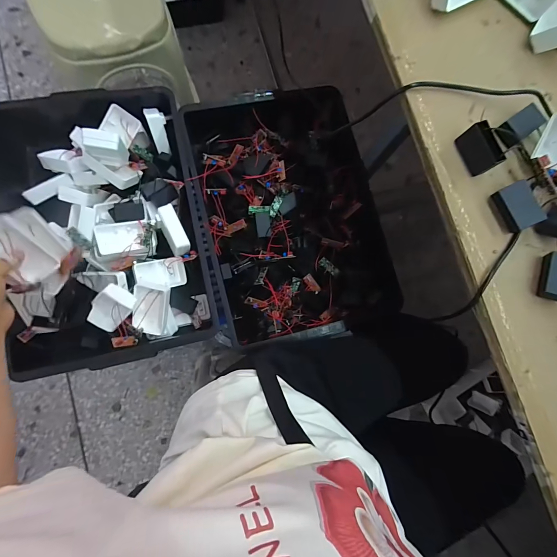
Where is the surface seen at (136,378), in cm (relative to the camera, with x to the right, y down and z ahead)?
(-46.4, 32.8, 98.0)

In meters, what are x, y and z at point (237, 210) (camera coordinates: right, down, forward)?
(-0.084, -0.141, 0.620)

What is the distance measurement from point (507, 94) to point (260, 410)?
47.9cm

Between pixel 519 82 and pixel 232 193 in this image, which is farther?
pixel 232 193

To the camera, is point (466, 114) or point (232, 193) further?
point (232, 193)

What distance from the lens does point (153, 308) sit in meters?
0.55

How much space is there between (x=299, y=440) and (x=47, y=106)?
72.6 cm

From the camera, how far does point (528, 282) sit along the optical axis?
1.090ft

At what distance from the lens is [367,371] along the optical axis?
2.069 feet

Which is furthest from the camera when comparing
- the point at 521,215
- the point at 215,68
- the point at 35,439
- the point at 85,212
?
the point at 215,68

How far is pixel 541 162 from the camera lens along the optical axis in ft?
1.05

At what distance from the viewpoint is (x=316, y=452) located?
313 millimetres

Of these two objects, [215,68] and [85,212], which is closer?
[85,212]

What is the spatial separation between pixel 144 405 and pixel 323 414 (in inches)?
31.91

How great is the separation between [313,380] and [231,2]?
4.975 ft

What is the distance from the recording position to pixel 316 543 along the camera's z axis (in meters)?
0.18

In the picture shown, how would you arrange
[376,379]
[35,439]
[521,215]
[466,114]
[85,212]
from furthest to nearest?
[35,439], [376,379], [85,212], [466,114], [521,215]

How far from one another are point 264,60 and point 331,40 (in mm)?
381

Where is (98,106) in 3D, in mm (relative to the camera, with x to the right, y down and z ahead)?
(-364, -348, 606)

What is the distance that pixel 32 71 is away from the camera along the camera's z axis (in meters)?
1.08

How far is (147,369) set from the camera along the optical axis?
3.259ft

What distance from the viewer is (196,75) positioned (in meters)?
1.18

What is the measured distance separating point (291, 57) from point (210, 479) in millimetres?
1418
